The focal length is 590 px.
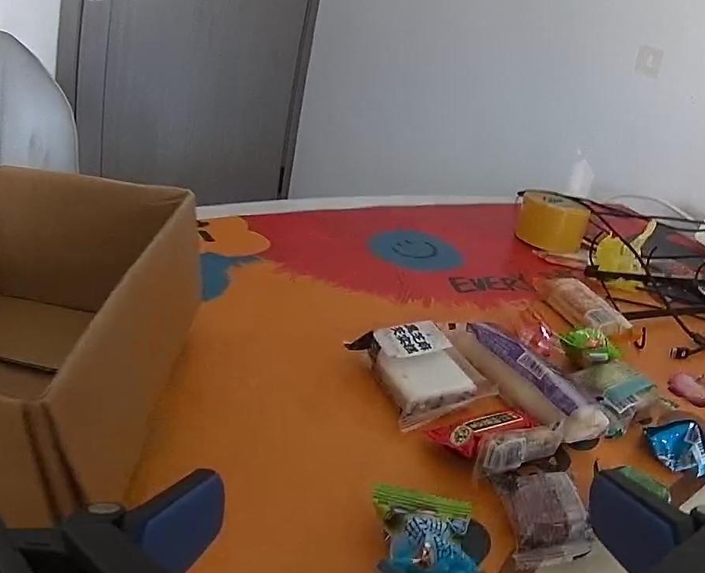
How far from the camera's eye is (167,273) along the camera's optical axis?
295 mm

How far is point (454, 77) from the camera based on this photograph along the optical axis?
135.4 centimetres

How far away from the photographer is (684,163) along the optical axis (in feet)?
2.813

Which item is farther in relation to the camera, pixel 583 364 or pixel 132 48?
pixel 132 48

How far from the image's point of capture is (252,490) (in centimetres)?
28.1

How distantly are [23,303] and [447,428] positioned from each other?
0.305m

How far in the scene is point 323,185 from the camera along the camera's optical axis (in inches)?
78.67

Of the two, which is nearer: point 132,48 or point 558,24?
point 558,24

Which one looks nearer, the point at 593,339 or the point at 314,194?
the point at 593,339

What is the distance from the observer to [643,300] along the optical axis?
0.562m

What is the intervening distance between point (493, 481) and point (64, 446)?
22.0 cm

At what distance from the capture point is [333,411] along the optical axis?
1.135ft

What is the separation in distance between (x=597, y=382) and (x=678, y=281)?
12.25 inches

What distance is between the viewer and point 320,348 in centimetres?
40.1

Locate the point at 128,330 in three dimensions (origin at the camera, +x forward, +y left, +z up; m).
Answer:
(0.244, 0.099, -0.018)

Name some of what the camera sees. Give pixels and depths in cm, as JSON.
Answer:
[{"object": "cartoon-printed table mat", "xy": [276, 362], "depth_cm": 37.9}]

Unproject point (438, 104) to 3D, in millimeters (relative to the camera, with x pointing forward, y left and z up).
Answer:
(1419, -209, 462)

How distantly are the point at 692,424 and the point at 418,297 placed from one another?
24.5 cm
